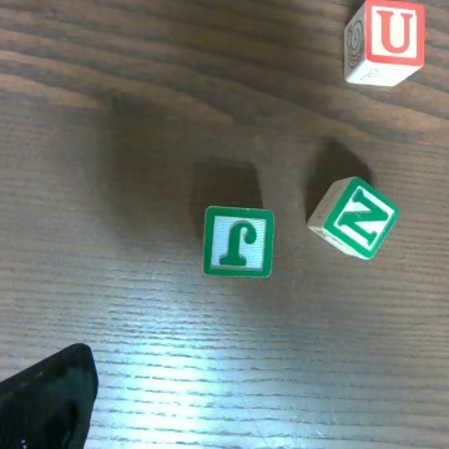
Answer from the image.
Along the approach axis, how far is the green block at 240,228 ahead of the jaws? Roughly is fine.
Approximately 9 cm.
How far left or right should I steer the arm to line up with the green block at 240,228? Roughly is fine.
2 cm to the left.
